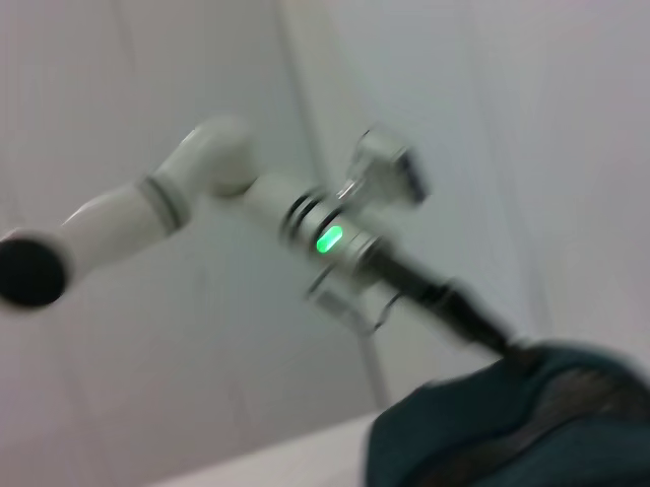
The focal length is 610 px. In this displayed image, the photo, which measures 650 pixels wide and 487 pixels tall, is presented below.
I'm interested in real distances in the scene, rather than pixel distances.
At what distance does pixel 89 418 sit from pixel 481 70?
2.719 ft

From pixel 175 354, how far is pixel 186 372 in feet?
0.12

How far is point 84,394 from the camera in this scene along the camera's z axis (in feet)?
3.38

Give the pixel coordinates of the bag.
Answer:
(508,420)

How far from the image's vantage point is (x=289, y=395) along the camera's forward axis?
1.07m

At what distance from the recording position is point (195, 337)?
103.4 cm

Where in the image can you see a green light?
(329,239)

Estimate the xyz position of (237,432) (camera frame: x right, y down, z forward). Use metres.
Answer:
(-0.163, 0.324, 1.068)

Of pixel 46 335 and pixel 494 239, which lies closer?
pixel 494 239

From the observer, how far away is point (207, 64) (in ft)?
3.25

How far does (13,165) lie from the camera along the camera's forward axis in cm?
98.1

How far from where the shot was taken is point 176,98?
992 millimetres

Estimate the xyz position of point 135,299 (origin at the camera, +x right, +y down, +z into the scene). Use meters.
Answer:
(-0.321, 0.089, 1.012)

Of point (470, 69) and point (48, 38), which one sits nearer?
point (470, 69)

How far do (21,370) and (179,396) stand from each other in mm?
254

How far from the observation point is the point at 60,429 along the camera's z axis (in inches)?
40.81

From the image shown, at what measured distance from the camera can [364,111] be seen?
3.019ft

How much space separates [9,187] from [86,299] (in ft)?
0.70
